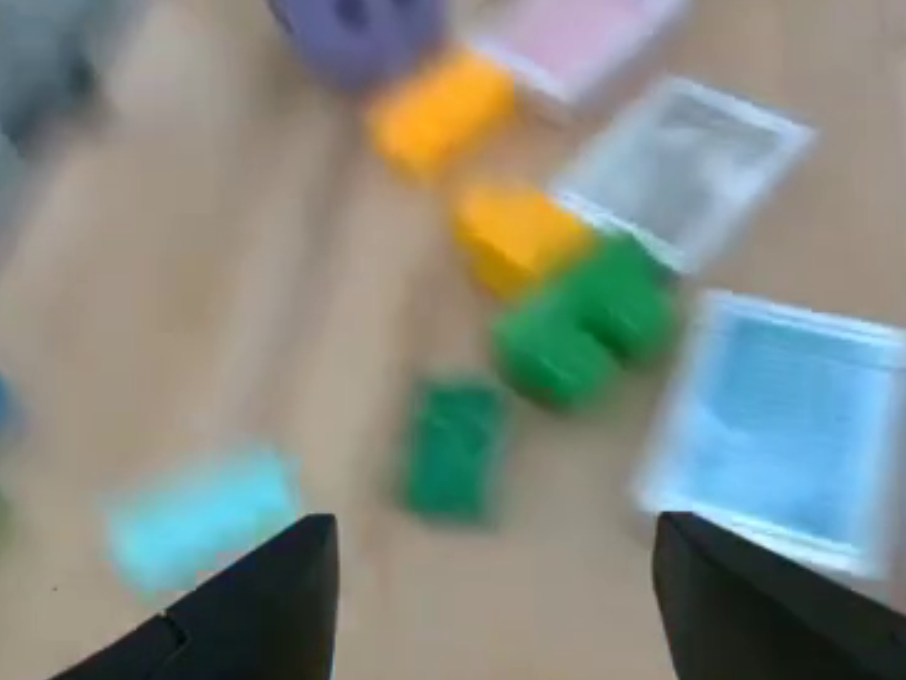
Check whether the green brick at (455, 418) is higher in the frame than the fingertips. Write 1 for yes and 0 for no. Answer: 1
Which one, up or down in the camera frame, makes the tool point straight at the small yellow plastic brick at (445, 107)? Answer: up
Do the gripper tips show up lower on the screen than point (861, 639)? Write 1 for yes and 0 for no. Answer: 0
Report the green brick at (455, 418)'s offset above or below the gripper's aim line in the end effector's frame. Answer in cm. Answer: 4 down
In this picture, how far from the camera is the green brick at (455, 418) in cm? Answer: 27
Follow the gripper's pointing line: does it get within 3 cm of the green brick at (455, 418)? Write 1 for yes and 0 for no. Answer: 0
